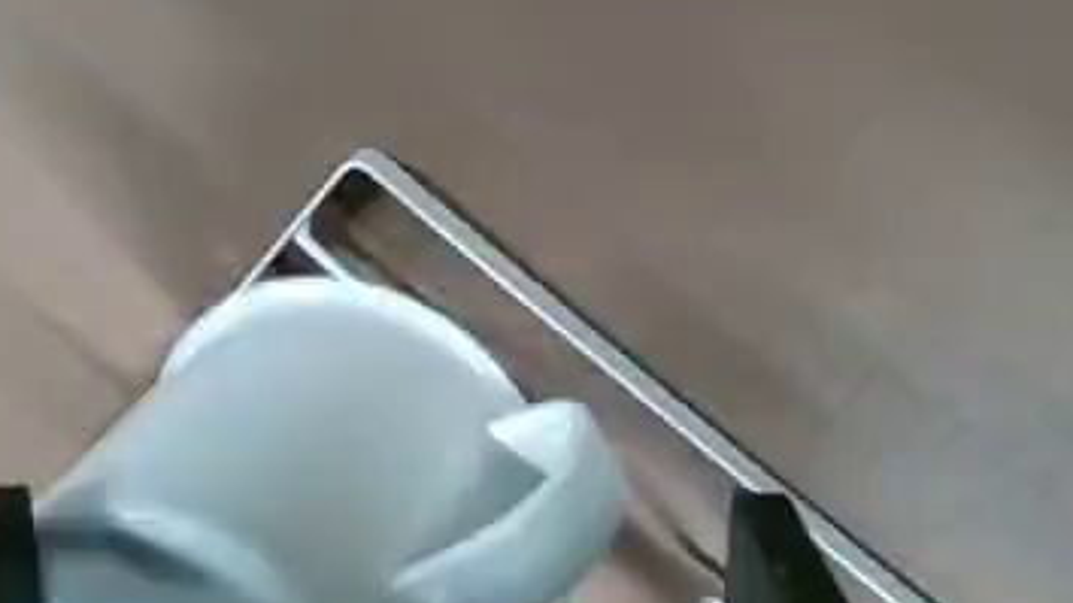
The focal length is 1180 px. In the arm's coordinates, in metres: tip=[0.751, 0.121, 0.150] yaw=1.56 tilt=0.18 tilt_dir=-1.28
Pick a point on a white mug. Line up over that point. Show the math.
White mug: pixel (280, 525)
Spot straight below the gripper: (388, 510)
Gap right in the picture ~ -0.011 m
Gap up in the picture ~ 0.003 m
Picture right, in the arm's axes = (cos(yaw), sin(yaw)) = (cos(1.56), sin(1.56)) = (0.011, 1.000)
Picture up, in the arm's axes = (-sin(yaw), cos(yaw)) = (-1.000, 0.011)
Move = gap right * picture right + gap up * picture up = -0.011 * (0.011, 1.000) + 0.003 * (-1.000, 0.011) = (-0.003, -0.011) m
Goal = tip + move = (0.751, 0.121) + (-0.003, -0.011) = (0.748, 0.110) m
Length of the move = sqrt((-0.003)**2 + (-0.011)**2) = 0.011 m
Lined up already (within 0.02 m)? 0.011 < 0.02, so yes
